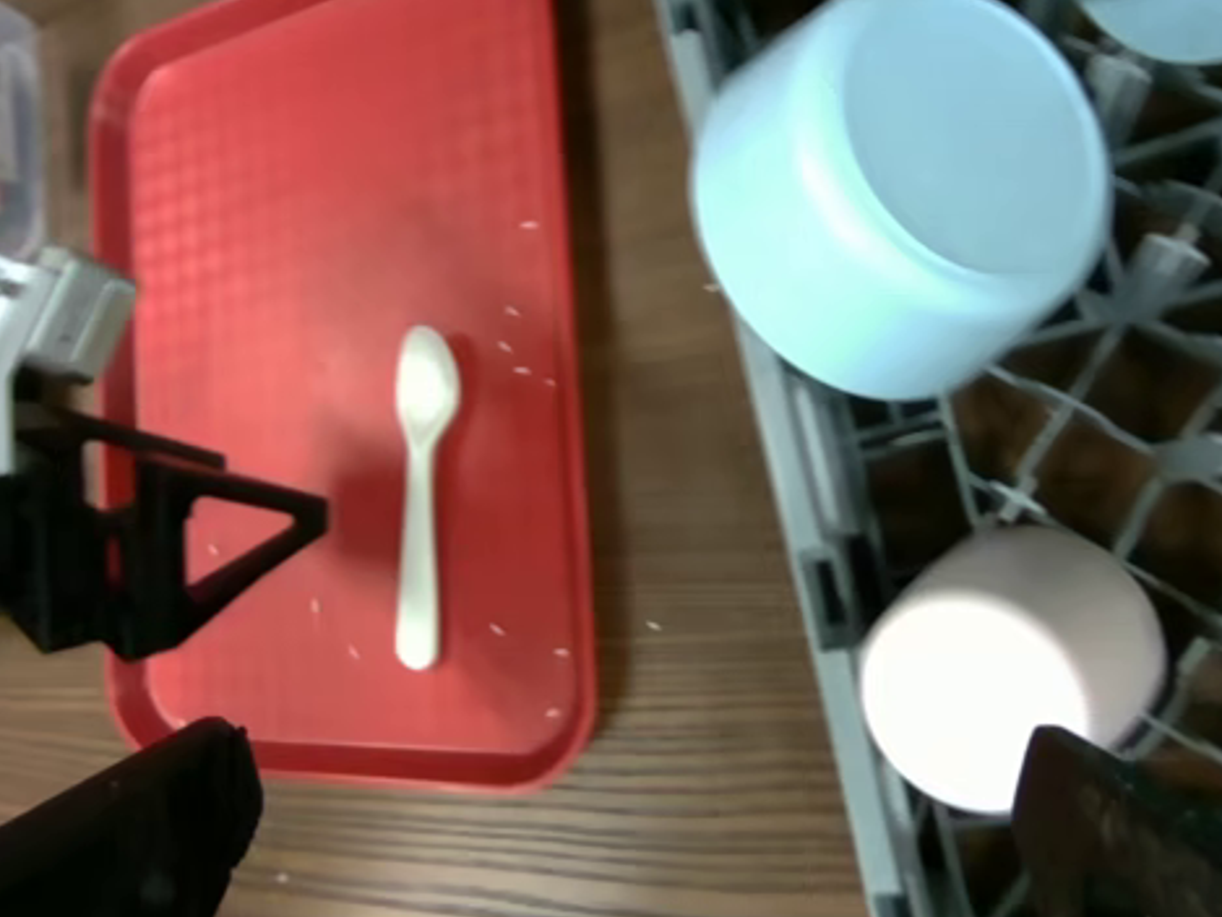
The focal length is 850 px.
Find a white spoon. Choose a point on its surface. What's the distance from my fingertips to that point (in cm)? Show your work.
Where the fingertips would meet: at (625, 764), depth ≈ 9.5 cm
White spoon: at (431, 386), depth ≈ 39.1 cm
Ahead = object depth − fingertip depth = 39.1 − 9.5 = 29.6 cm
Right of the fingertips ≈ -9.0 cm
Down from the fingertips ≈ -6.6 cm
Straight-line distance = √(ahead² + right² + down²) = √(29.6² + (-9.0)² + (-6.6)²) = 31.6 cm
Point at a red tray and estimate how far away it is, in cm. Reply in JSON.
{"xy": [332, 191], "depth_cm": 43.1}
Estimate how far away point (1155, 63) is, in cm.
27.6
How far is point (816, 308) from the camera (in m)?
0.221
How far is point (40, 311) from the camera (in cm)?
27.5
